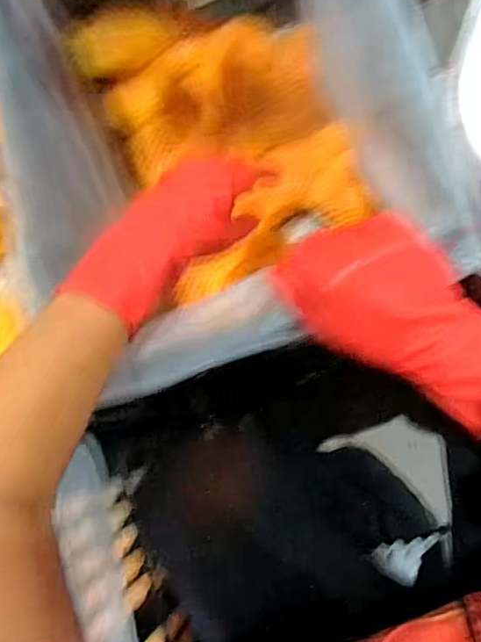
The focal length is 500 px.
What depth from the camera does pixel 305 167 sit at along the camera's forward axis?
1.987 feet

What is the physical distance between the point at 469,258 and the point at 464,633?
0.24m

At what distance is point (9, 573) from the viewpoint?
248 mm

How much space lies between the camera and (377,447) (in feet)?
2.71

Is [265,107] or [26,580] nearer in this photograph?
[26,580]

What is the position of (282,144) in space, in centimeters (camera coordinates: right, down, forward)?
(5.7, -21.8, 62.4)

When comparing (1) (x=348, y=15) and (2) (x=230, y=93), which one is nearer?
(1) (x=348, y=15)

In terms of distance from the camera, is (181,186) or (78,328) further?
(181,186)

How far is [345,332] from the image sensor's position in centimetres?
32.7

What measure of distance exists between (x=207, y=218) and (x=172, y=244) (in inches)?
1.47

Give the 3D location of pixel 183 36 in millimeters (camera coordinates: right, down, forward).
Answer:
(-65, -358, 658)

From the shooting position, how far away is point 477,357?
29.9cm

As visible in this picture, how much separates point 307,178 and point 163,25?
0.27 metres

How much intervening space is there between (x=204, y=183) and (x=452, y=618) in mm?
350

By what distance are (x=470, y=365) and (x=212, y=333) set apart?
0.18m

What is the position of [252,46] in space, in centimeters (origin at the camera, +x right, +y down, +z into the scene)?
(2.1, -34.5, 64.2)

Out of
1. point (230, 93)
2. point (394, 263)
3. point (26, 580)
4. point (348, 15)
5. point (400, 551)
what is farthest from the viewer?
point (230, 93)

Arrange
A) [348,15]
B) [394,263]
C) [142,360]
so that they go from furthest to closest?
[348,15] > [142,360] > [394,263]

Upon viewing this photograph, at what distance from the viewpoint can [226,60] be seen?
2.139ft

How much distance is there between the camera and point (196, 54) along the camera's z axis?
2.161ft

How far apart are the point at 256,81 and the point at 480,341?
1.574 feet

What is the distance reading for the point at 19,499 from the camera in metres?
0.27

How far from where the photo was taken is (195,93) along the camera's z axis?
2.154ft
